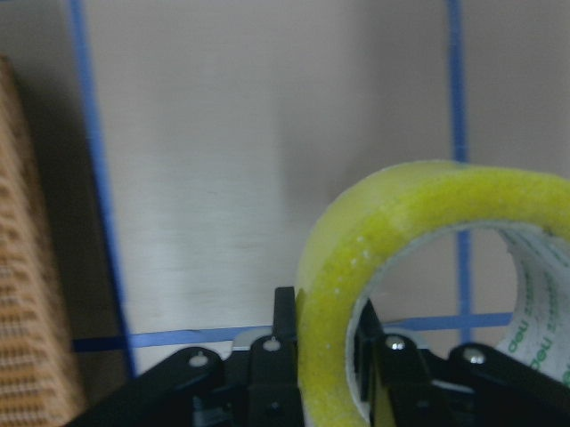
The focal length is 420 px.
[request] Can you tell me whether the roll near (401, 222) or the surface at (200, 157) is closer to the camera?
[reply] The roll near (401, 222).
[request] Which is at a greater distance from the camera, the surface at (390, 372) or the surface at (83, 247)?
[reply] The surface at (83, 247).
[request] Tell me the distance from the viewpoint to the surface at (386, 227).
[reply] 0.114 m.
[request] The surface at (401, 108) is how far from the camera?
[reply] 0.268 m.
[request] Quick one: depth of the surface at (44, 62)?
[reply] 0.262 m.
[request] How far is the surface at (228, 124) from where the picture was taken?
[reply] 0.268 m.
